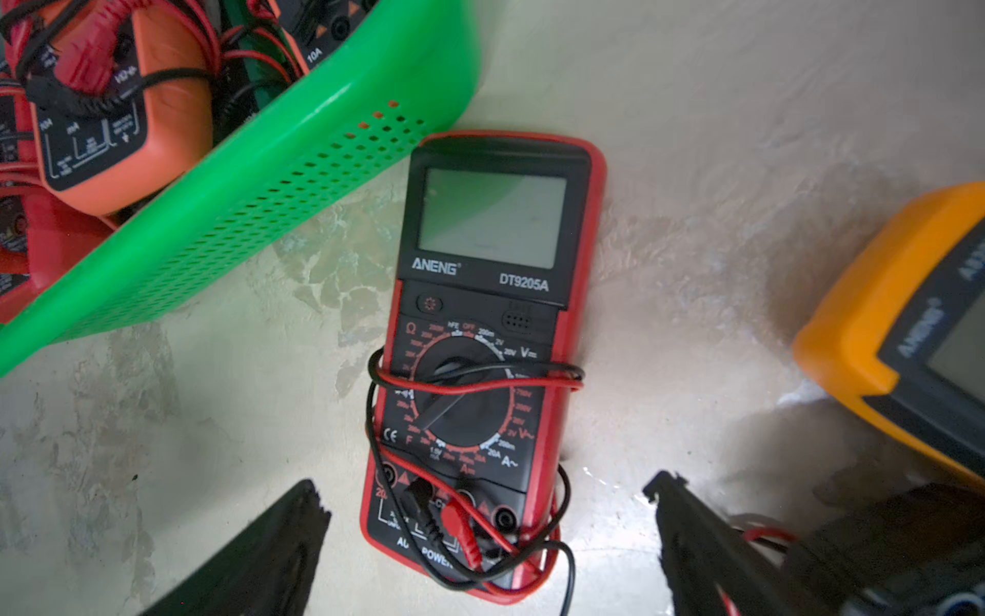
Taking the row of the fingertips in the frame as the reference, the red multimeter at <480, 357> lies above it.
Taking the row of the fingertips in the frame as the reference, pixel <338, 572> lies below it.
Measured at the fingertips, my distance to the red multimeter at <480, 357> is 6 cm.
